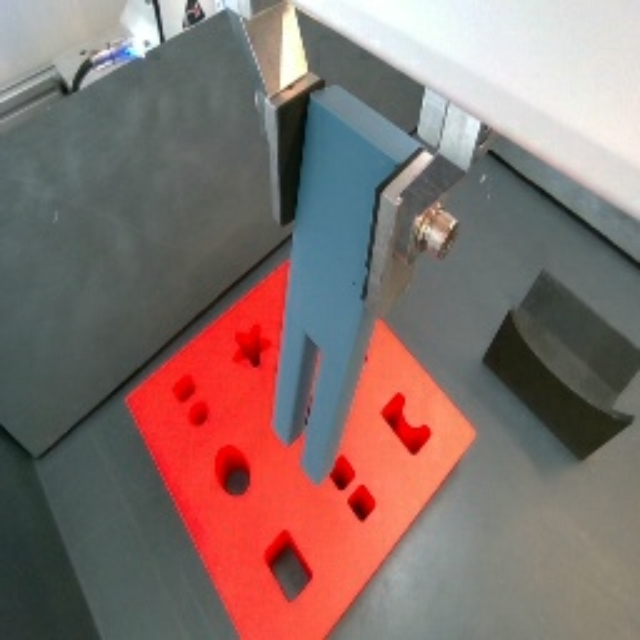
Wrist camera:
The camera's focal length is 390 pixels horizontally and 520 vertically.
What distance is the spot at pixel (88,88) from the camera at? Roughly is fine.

Approx. 383 mm.

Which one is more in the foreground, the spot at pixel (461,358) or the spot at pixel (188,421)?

The spot at pixel (188,421).

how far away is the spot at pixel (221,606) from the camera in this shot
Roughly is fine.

Approx. 333 mm.

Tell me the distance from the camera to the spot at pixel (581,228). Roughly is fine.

Approx. 516 mm.

